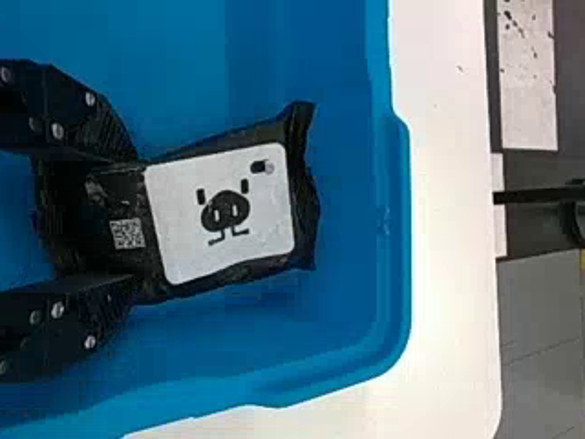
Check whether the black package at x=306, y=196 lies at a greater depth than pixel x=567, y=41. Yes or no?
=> no
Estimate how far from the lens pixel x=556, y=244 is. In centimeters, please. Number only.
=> 185.2
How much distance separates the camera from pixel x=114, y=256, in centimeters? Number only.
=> 17.3
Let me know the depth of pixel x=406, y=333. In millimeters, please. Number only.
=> 190
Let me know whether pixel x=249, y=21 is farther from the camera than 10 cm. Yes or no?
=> yes
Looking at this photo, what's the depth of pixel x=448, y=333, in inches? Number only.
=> 12.7
